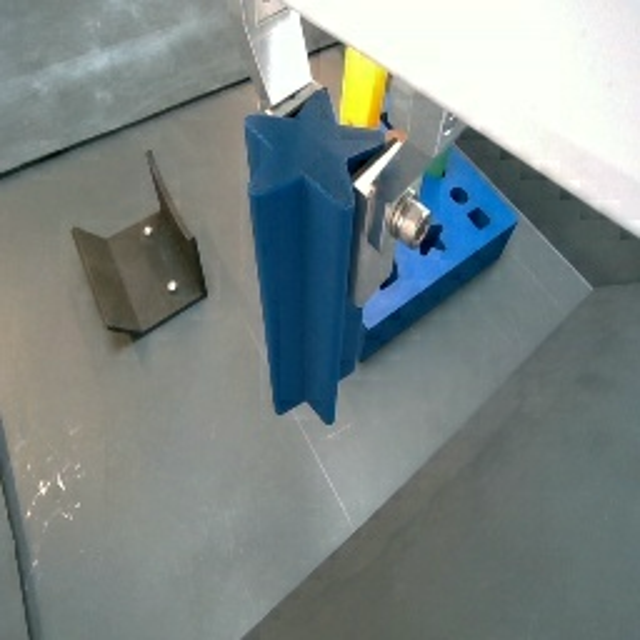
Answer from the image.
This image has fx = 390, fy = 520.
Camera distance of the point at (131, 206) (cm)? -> 50.6
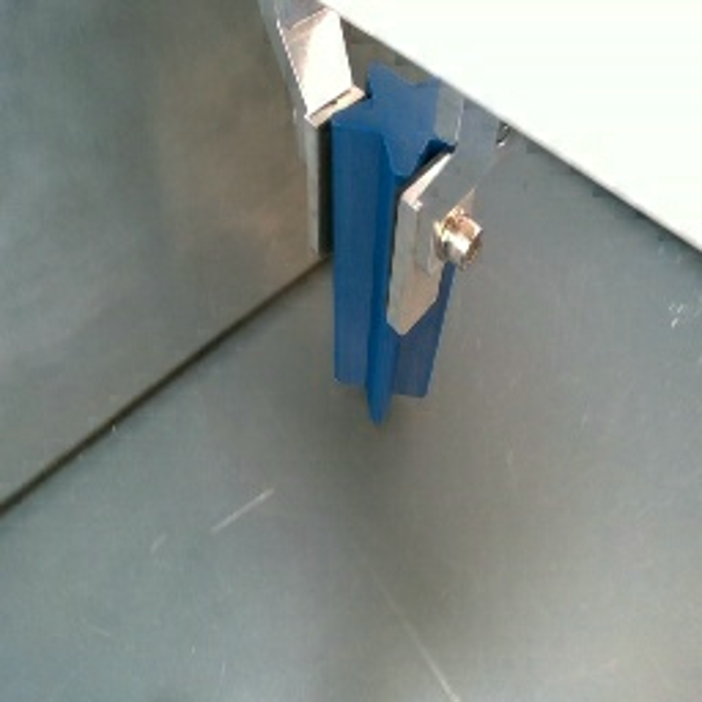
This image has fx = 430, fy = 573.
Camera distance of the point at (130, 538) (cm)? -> 18.8
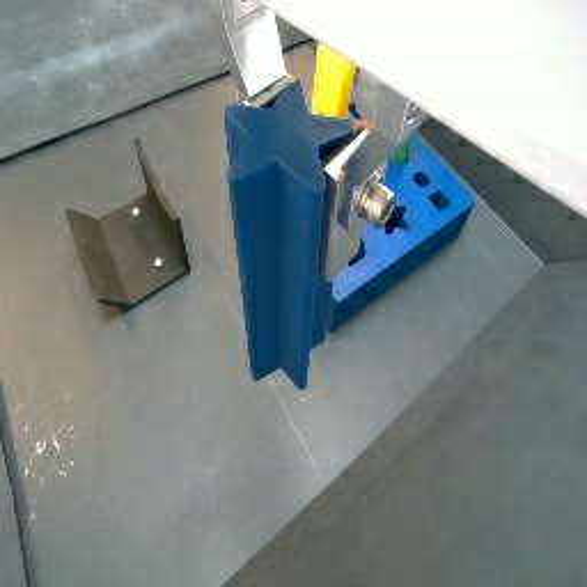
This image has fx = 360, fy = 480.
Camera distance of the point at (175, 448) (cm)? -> 35.9
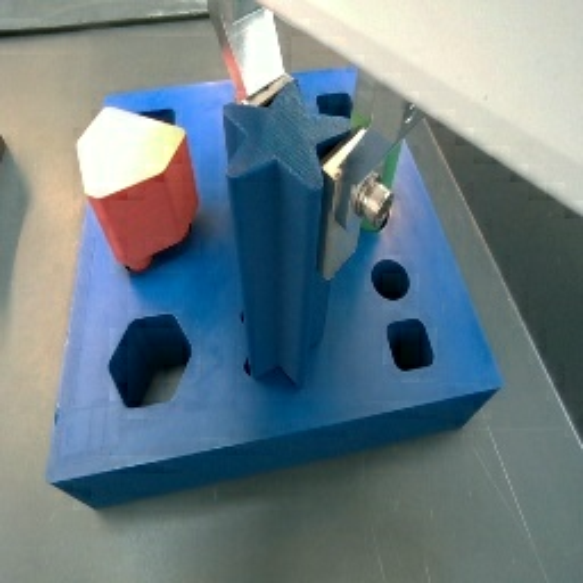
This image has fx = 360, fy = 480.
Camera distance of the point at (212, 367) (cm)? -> 18.8
